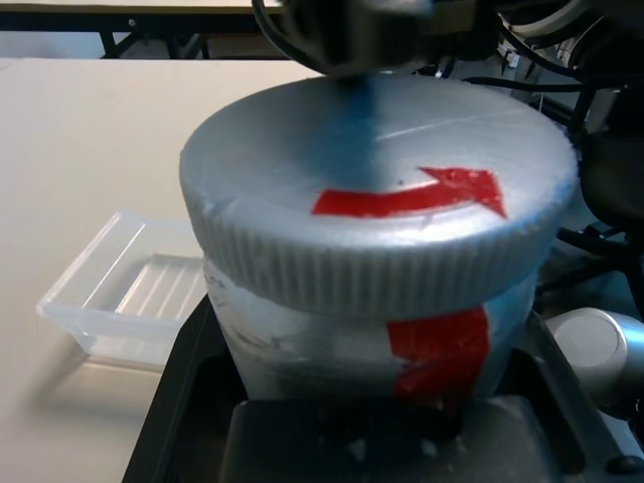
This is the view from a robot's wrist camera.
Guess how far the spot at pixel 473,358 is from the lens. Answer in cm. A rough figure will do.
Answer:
6
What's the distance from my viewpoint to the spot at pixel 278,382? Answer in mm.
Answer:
71
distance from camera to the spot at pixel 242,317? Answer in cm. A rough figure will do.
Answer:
7
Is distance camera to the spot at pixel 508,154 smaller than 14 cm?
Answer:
yes
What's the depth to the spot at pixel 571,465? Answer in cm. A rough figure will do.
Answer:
6
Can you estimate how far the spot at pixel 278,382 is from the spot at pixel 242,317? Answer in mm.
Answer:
14
